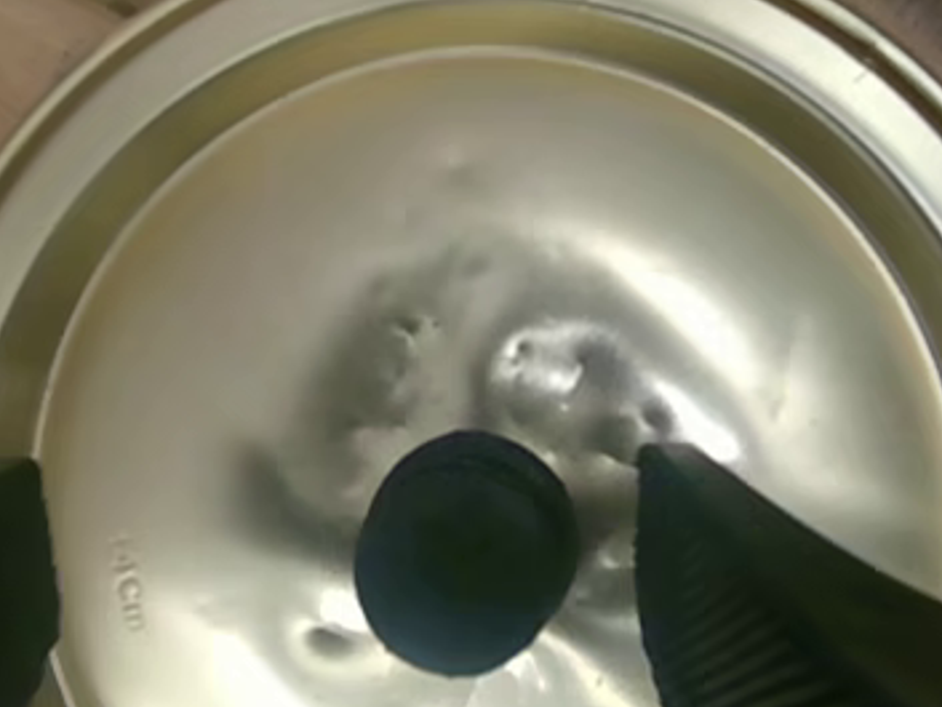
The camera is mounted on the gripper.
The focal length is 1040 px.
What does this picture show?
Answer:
A close view from above of a dented, shiny metal lid with a round black knob, with dark gripper fingers at the sides.
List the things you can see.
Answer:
Metal lid, black knob, dark gripper fingers, brownish surface
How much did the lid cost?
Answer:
The photo doesn't show what the lid cost.
